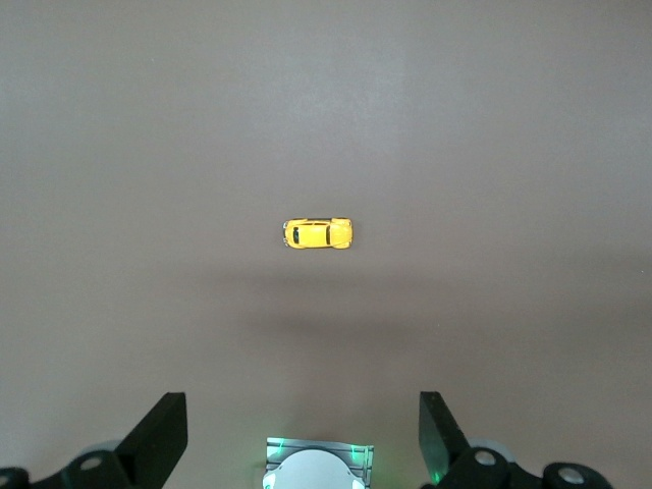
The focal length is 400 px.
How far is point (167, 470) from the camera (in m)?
0.133
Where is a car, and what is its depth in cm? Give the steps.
Pixel: (304, 233)
Opposite edges: (283, 233), (351, 233)
Size in pixels = 351 - 283 = 68 px
Actual size ≈ 10.6 cm
Depth = focal length * actual size / size in pixels = 400 * 10.6 / 68 = 62.4 cm
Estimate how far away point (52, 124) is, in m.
0.615
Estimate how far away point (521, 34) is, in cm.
57.1
